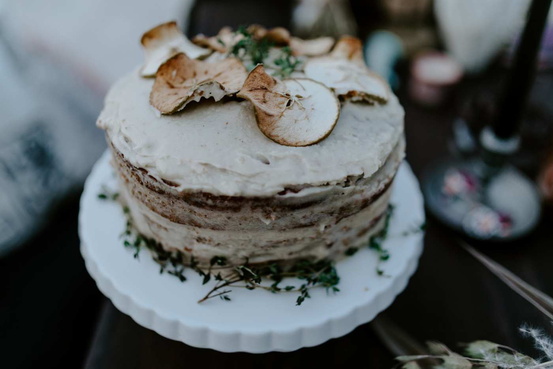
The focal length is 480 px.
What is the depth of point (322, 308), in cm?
35.1
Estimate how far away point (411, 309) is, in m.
0.469
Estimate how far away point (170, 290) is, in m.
0.357
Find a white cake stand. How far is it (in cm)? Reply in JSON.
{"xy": [255, 305], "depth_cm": 35.1}
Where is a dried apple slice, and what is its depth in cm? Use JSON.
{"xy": [291, 107], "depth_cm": 32.8}
